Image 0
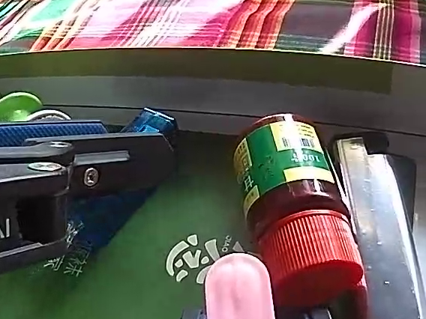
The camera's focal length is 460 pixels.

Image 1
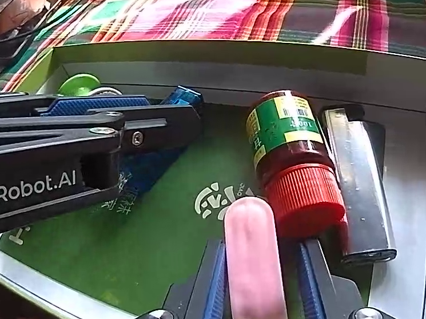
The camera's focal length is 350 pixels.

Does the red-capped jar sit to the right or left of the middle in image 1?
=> right
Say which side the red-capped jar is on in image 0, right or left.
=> right
